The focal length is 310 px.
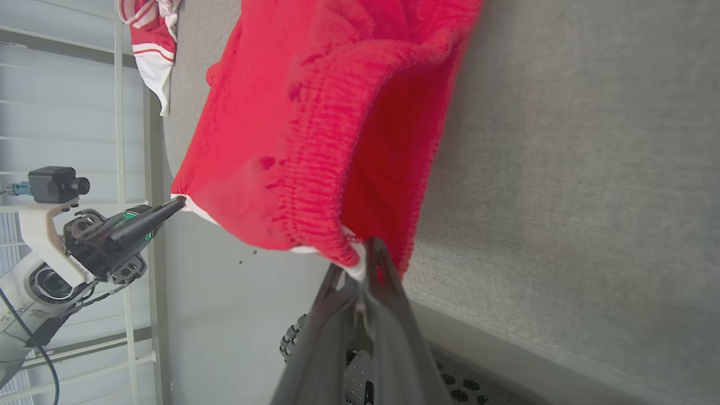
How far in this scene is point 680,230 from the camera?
88 millimetres

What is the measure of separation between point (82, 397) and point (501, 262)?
2.08 metres

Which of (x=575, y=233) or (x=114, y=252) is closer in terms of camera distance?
(x=575, y=233)

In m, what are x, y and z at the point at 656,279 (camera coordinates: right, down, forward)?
(0.091, 0.024, 0.094)

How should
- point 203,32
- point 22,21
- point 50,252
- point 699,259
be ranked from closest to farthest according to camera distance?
1. point 699,259
2. point 50,252
3. point 203,32
4. point 22,21

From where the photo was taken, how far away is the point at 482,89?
0.391 feet

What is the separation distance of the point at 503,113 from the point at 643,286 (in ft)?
0.24

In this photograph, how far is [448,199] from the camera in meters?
0.14

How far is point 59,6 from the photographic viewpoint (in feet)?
3.85

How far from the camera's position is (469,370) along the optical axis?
152 mm

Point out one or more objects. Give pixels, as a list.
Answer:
- garment (333, 125)

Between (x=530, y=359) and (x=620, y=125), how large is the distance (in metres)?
0.09

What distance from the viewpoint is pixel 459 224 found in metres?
0.14

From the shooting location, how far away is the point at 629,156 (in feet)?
0.30

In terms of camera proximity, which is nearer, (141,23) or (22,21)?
(141,23)

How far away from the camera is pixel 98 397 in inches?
56.96

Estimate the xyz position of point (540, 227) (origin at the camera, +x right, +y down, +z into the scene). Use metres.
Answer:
(0.066, 0.009, 0.114)

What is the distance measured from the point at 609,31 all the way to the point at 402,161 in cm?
8.0
